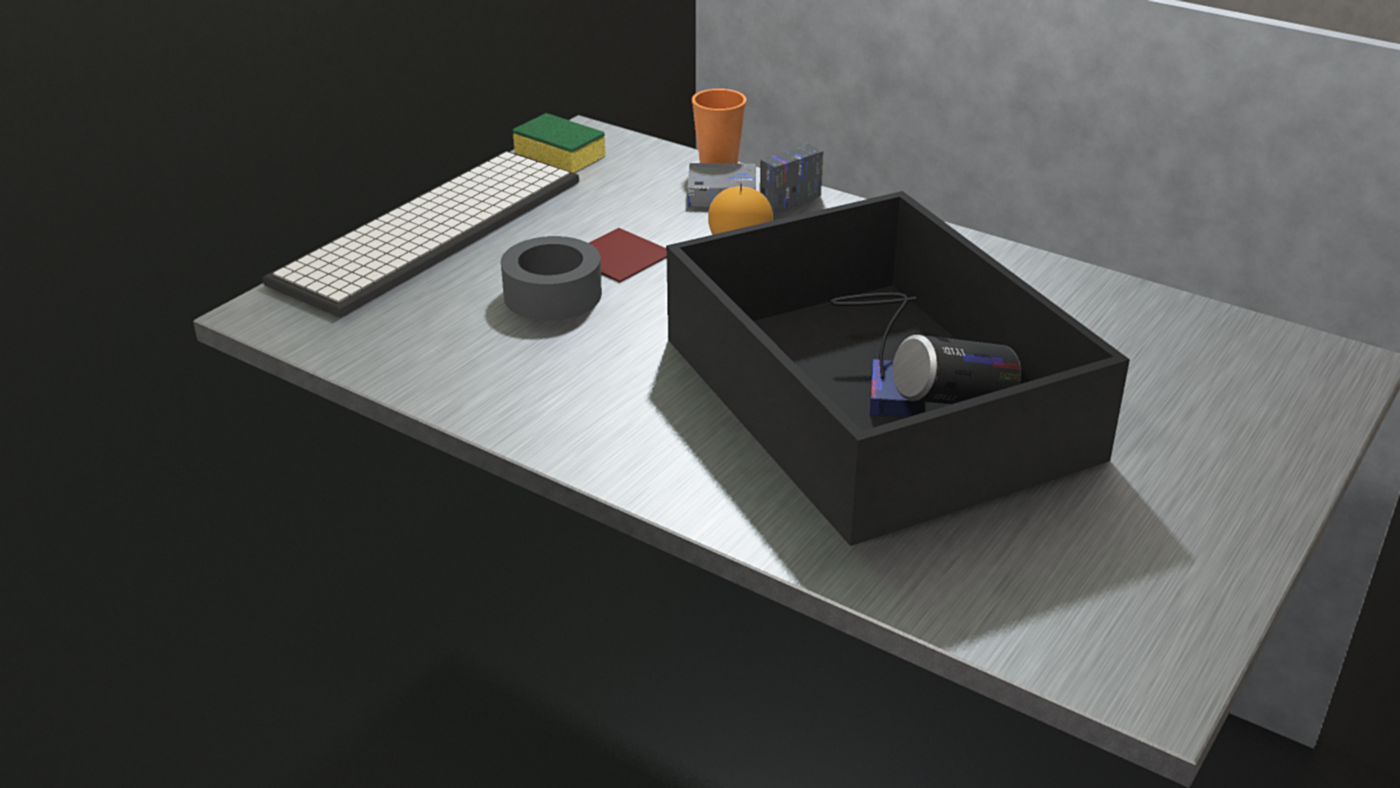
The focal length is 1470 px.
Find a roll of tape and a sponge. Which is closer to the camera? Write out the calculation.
Roll of tape: at (551, 290), depth ≈ 166.7 cm
Sponge: at (559, 142), depth ≈ 200.7 cm
Comparison: 166.7 < 200.7
Answer: roll of tape
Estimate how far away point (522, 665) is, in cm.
250.0
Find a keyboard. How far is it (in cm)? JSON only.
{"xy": [419, 233], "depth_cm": 183.0}
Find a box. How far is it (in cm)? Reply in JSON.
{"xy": [717, 180], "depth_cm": 192.8}
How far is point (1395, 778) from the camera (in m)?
2.29
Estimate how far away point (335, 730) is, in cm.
237.9
